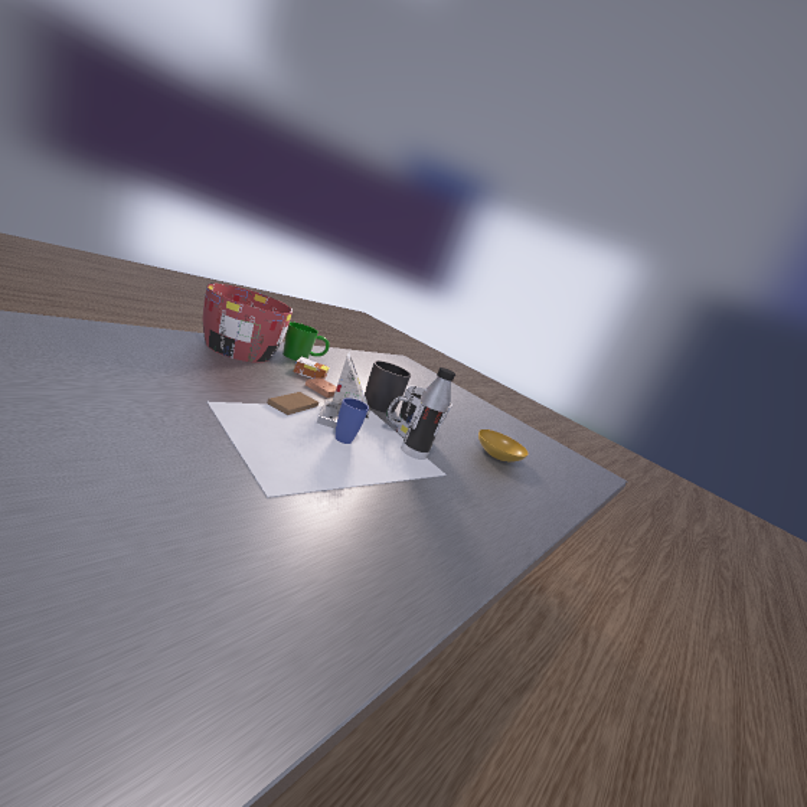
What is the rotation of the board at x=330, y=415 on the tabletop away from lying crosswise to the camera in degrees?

87°

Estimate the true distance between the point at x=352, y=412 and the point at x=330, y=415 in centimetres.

9cm

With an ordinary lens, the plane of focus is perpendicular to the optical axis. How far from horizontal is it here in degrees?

72°

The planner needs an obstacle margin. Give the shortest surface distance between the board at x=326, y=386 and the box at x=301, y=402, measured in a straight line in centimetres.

6cm

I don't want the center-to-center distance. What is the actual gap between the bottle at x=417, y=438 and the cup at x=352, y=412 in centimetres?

9cm

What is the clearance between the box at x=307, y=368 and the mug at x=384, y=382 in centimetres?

10cm

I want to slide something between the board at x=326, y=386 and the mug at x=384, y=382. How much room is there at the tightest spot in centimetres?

5cm

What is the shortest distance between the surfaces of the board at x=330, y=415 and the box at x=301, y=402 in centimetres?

1cm

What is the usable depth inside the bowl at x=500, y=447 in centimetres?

3cm

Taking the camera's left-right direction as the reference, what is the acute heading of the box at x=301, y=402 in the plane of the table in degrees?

66°

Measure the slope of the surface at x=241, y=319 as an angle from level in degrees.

87°

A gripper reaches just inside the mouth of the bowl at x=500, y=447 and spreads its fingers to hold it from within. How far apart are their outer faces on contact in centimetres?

11cm

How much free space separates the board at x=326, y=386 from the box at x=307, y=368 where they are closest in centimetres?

1cm

